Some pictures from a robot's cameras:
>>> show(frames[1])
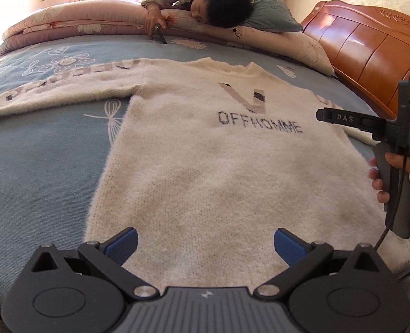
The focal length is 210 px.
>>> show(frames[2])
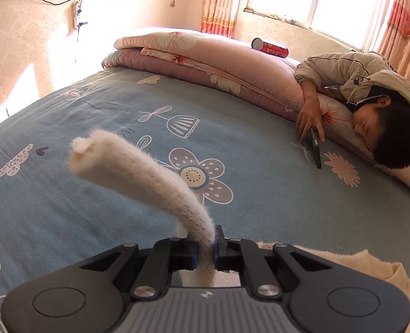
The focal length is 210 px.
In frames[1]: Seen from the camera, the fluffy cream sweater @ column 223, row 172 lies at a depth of twenty-four centimetres.
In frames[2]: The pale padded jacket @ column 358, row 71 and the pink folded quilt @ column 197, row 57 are sixty centimetres apart.
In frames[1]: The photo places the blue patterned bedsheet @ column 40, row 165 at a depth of twenty centimetres.
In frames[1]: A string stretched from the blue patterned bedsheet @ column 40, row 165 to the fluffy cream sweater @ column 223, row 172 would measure twenty-three centimetres.
